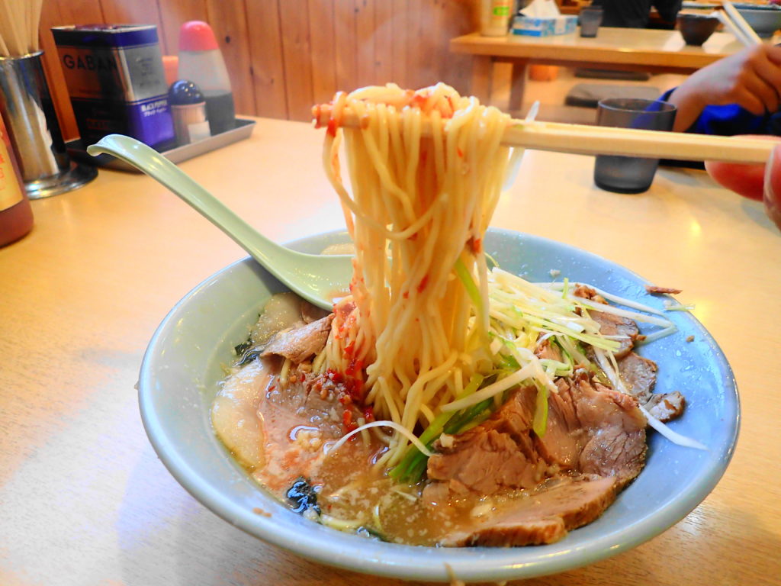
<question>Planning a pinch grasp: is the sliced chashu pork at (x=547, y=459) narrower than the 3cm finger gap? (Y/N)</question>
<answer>N</answer>
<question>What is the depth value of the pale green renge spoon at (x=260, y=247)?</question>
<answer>33.8cm</answer>
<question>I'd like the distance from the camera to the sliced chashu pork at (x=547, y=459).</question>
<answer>28.2cm</answer>
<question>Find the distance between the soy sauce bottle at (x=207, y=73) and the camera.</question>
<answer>60.5cm</answer>
